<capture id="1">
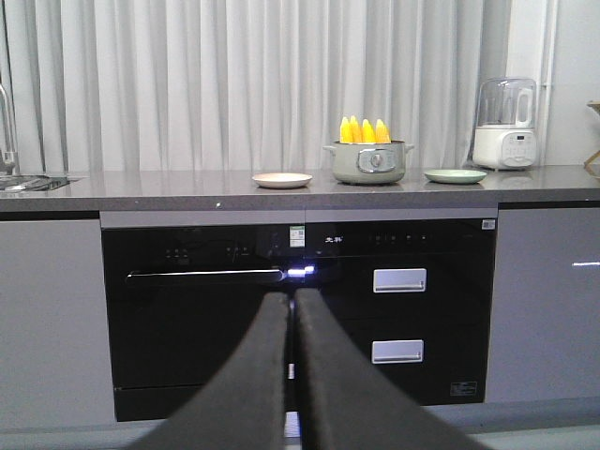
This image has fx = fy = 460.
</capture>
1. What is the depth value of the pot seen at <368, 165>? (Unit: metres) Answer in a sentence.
The pot seen at <368, 165> has a depth from the camera of 1.48 m.
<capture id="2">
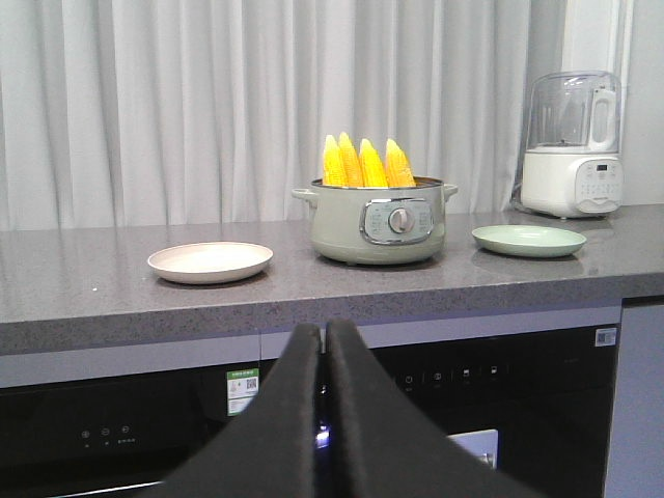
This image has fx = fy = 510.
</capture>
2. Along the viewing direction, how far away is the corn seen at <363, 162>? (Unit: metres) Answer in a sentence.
Looking through the camera, the corn seen at <363, 162> is about 1.00 m away.
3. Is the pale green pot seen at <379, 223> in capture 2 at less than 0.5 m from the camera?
no
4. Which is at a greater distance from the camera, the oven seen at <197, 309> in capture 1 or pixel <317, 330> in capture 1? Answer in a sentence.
Depth comparison of the oven seen at <197, 309> in capture 1 and pixel <317, 330> in capture 1: the farther is the oven seen at <197, 309> in capture 1.
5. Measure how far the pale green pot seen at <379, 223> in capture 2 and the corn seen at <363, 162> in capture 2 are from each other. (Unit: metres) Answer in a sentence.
The direct distance between the pale green pot seen at <379, 223> in capture 2 and the corn seen at <363, 162> in capture 2 works out to 0.23 m.
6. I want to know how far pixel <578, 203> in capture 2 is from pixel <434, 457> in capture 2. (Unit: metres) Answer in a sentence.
Measured in 3D, the distance from pixel <578, 203> in capture 2 to pixel <434, 457> in capture 2 is 1.35 m.
